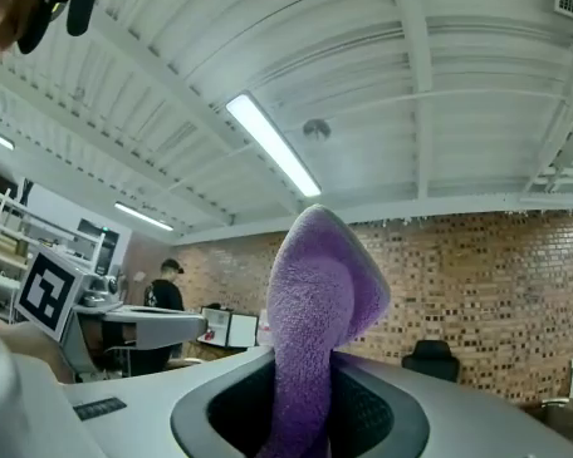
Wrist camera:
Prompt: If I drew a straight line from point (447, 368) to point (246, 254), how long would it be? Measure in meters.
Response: 4.01 metres.

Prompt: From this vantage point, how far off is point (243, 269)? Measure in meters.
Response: 4.05 metres.

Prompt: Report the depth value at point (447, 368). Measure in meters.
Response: 1.28 metres.

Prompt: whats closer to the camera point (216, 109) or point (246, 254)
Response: Point (216, 109).

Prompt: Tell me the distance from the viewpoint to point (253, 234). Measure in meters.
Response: 4.35 metres.

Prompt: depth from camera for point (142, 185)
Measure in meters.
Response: 4.08 metres.

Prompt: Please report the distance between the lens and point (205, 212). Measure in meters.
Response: 4.40 metres.

